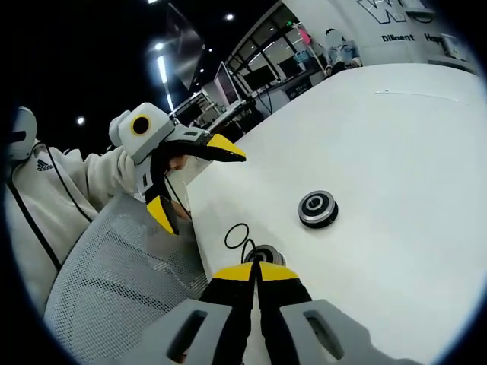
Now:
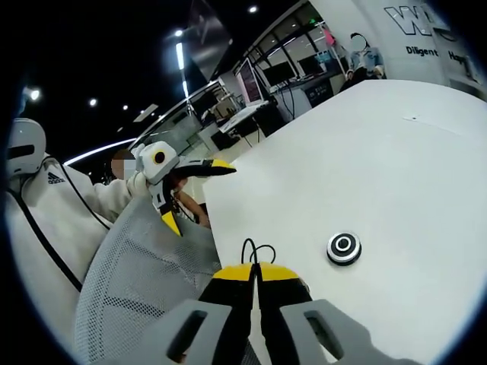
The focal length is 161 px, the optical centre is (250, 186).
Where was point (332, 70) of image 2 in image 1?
[311, 68]
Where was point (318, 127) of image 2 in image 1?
[293, 116]
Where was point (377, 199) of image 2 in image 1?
[351, 161]
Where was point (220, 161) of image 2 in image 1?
moved
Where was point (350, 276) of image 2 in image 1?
[329, 238]
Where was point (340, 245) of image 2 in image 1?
[311, 205]
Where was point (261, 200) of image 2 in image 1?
[237, 185]
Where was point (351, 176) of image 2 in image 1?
[322, 147]
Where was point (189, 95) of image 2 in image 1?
[175, 108]
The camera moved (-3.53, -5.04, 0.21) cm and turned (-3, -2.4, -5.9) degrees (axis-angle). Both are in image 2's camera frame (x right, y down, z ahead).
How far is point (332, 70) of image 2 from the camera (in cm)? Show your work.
In image 1: (311, 68)
Lens distortion: too large to triangulate
Estimated depth ≈ 176.3 cm
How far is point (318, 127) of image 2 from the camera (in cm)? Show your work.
In image 1: (293, 116)
Lens distortion: too large to triangulate
Estimated depth ≈ 46.9 cm
